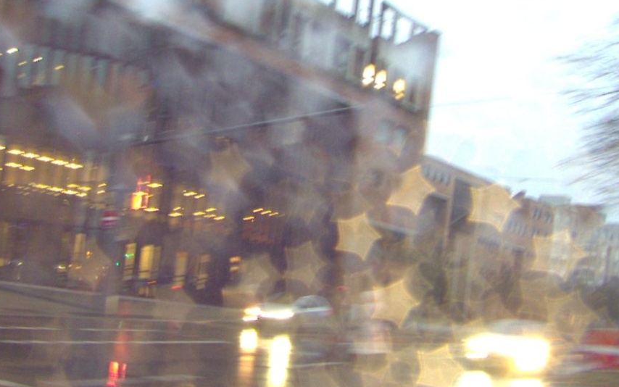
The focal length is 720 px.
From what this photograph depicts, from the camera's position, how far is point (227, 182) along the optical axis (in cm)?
3360

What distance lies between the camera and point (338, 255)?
45.8 metres

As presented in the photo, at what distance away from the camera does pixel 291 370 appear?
45.6ft

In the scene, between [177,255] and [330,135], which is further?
[330,135]

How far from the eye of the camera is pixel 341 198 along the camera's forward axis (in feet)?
149

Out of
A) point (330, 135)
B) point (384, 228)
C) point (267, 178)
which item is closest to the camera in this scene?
point (267, 178)

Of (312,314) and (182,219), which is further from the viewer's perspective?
(182,219)

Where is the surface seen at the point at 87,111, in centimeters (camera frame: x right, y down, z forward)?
(-930, -331, 2950)

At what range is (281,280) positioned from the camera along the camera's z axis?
37055mm

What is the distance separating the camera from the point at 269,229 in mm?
35804

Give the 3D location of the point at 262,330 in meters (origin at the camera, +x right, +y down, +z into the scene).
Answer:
(-1.74, 4.86, 26.07)

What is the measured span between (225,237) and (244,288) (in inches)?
110

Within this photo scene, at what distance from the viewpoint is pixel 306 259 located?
128ft

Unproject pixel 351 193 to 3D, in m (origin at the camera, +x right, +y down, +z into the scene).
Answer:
(2.52, 0.09, 46.18)

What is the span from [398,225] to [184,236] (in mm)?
17719

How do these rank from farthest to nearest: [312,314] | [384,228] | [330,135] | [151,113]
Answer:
[384,228] > [330,135] > [151,113] > [312,314]

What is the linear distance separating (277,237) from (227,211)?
3.83 m

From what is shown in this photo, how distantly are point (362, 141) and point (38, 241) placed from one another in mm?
23725

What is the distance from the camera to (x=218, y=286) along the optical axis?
33.1 meters

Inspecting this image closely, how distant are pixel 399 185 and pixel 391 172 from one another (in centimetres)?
170

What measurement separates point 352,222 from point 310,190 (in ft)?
24.0

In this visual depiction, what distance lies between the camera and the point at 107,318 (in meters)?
22.2

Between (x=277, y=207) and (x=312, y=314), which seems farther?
(x=277, y=207)
